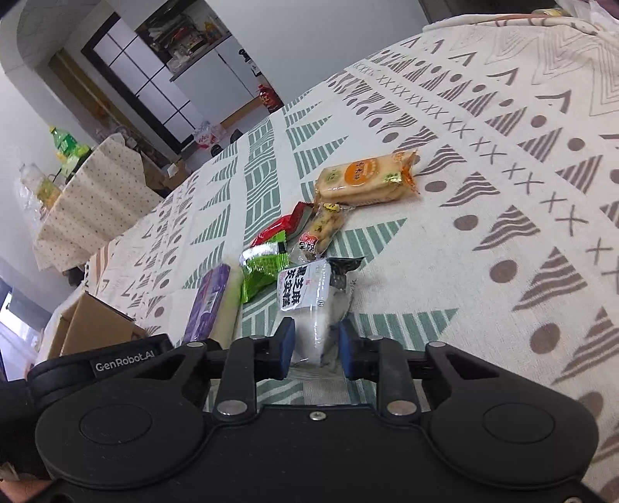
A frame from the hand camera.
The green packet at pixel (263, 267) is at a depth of 22.6 cm.
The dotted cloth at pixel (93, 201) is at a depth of 71.8 cm.
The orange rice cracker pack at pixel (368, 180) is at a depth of 21.7 cm.
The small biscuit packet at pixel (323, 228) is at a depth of 22.4 cm.
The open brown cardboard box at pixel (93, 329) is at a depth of 23.2 cm.
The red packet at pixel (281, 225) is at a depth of 24.4 cm.
